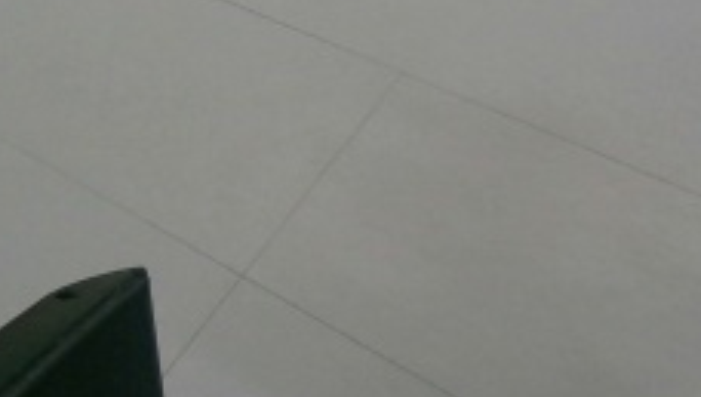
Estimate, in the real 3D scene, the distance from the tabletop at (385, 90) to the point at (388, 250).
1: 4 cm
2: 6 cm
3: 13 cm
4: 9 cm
2

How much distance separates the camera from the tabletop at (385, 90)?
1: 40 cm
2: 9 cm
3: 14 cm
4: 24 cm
4

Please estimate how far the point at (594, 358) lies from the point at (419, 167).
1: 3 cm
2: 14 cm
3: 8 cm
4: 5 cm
3

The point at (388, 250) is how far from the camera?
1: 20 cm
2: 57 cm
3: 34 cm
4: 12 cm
1

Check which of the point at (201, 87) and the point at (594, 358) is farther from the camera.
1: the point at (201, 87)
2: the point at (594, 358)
1

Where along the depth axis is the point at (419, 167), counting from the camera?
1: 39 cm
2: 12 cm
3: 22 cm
3

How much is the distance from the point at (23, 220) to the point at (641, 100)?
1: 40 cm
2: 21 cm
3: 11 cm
2

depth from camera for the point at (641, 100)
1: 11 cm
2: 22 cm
2

